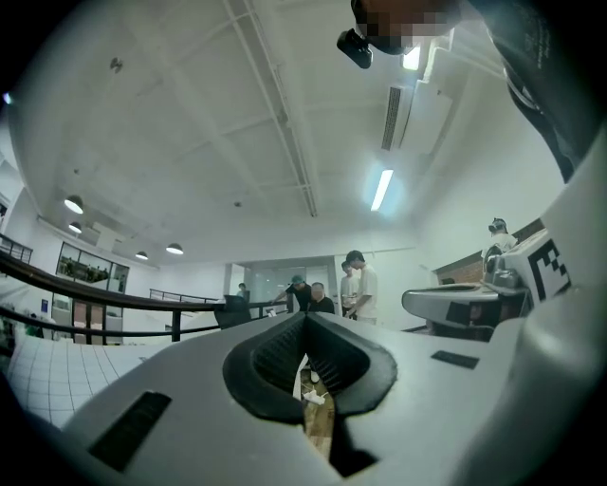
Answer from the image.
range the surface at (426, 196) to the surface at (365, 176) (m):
1.791
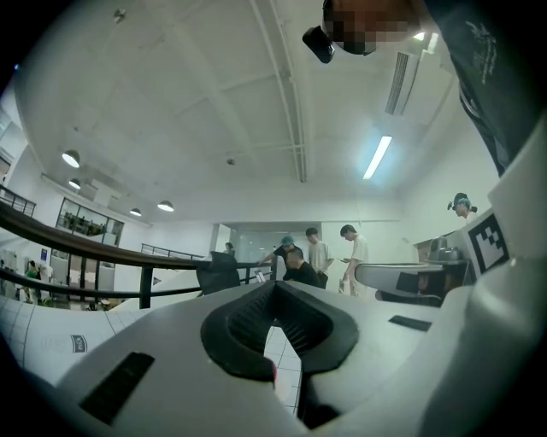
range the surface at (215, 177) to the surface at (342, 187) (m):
3.936
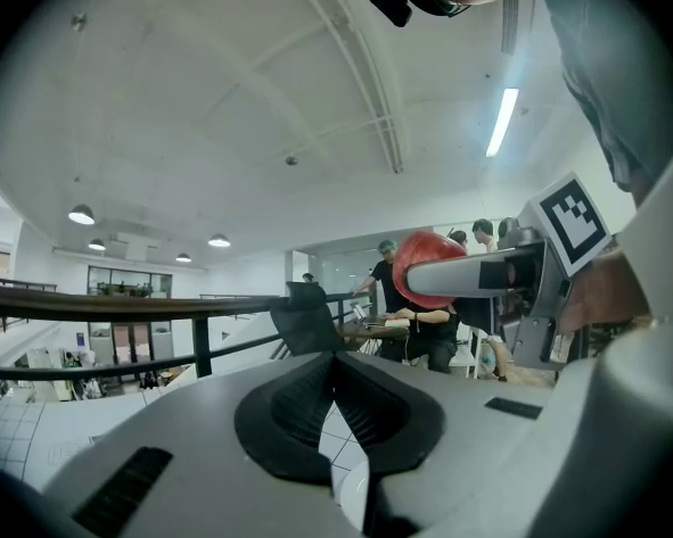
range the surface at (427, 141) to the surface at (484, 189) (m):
1.373
